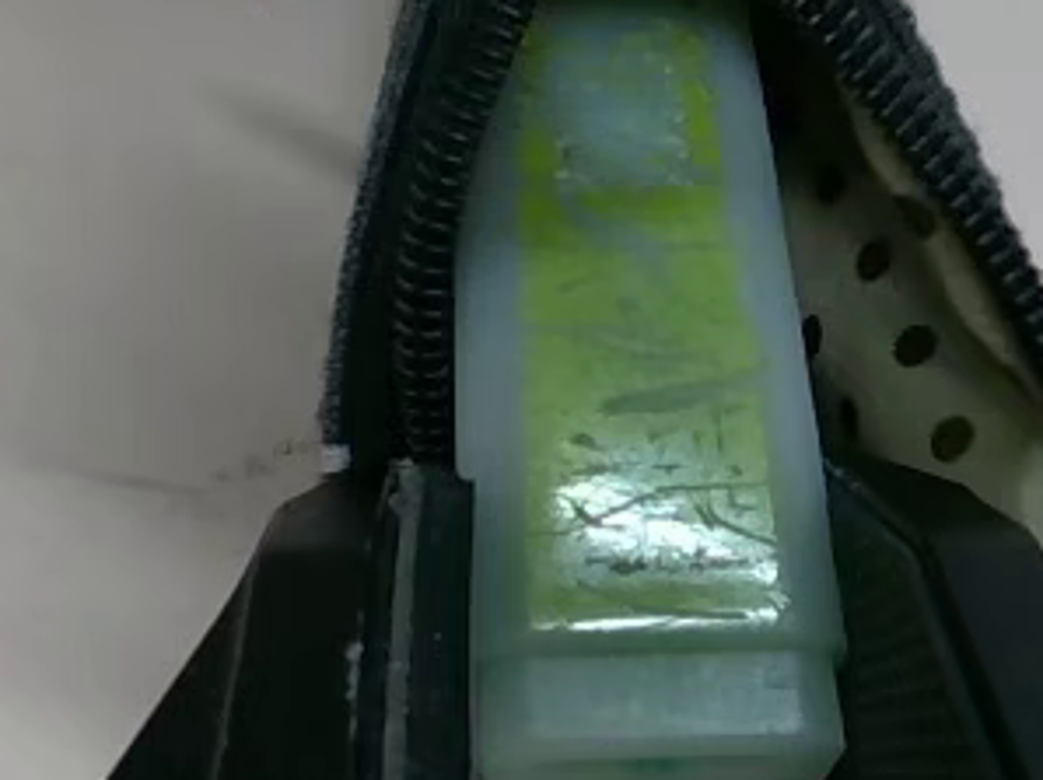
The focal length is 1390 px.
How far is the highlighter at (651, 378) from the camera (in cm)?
9.0
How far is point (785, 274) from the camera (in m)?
0.095
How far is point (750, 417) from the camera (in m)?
0.089
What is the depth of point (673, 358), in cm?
9.0
